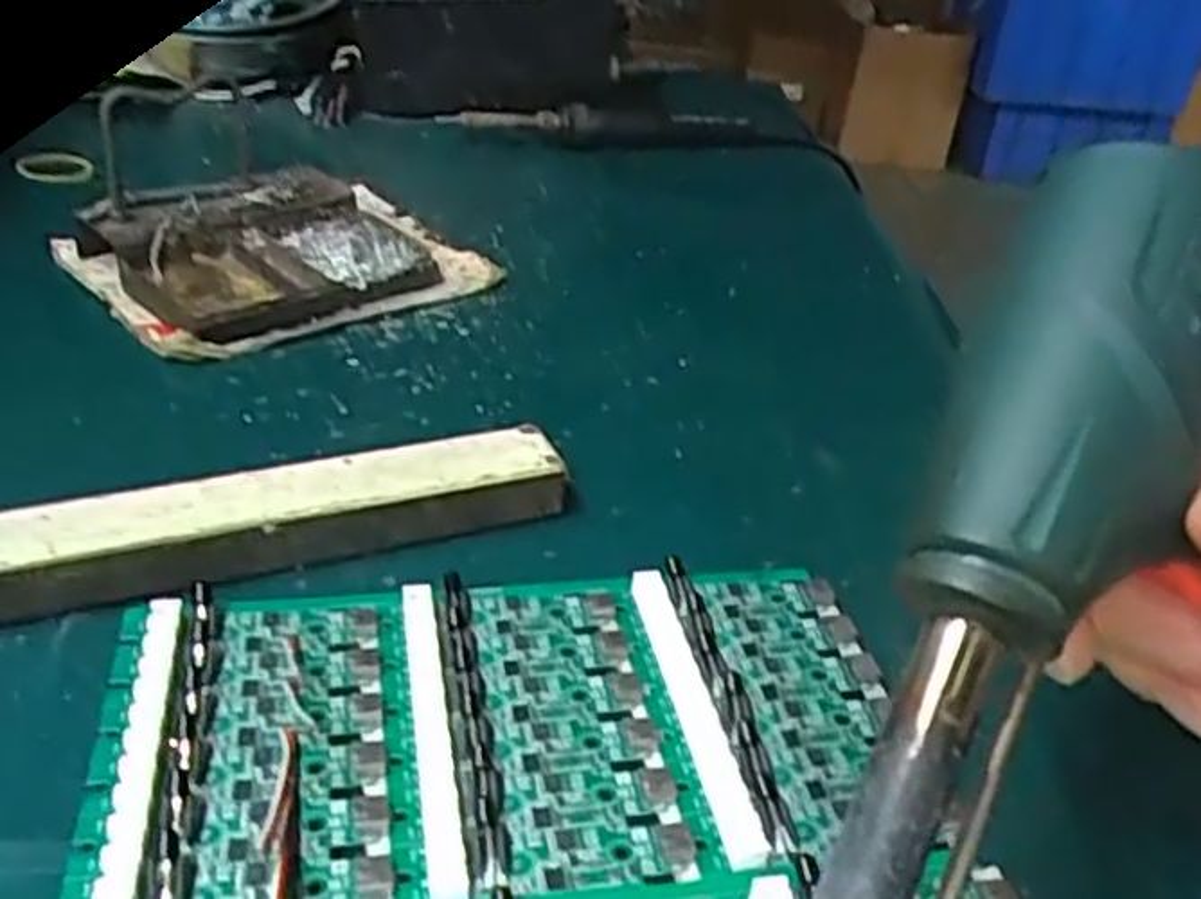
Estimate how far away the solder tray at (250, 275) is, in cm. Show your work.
Endpoints: (50, 238), (503, 278)
Actual size ≈ 19.5 cm
Size in pixels = √((503 - 50)² + (278 - 238)²) = 455 px
Focal length ≈ 1150 px
Depth = focal length · actual size / size in pixels = 1150 · 19.5 / 455 = 49.3 cm
